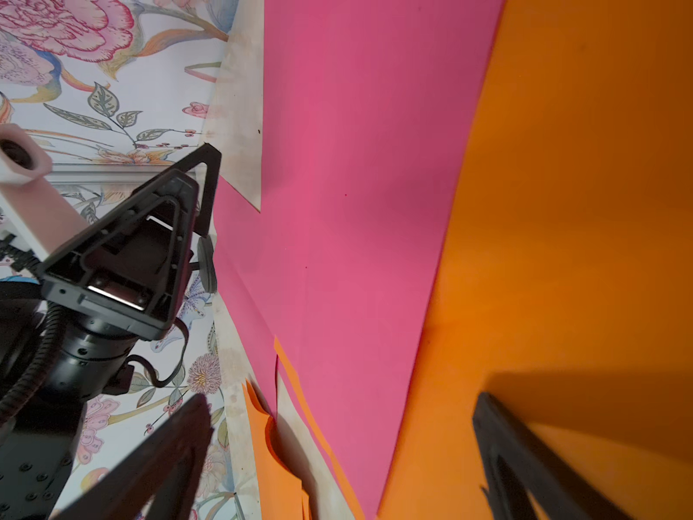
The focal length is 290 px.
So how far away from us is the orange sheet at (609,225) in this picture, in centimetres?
6.4
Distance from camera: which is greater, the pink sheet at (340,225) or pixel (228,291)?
pixel (228,291)
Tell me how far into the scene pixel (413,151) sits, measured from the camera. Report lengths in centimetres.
10.5
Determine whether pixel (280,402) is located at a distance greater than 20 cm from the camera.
Yes.
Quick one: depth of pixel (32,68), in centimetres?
30.7
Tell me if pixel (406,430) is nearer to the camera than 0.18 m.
Yes.
